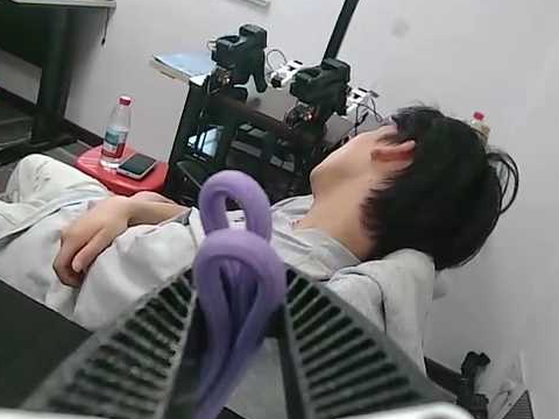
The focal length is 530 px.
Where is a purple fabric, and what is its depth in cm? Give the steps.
Position in the image: (239, 269)
Opposite edges: (200, 306), (278, 307)
Span in the image = √((278 - 200)² + (307 - 306)²) = 78 px
Real span ≈ 1.7 cm
Depth = focal length · real span / span in the image = 530 · 1.7 / 78 = 11.6 cm
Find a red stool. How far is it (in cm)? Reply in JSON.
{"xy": [153, 180], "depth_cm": 157.6}
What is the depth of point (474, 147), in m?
0.701
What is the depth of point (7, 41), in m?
2.479
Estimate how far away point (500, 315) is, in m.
1.689
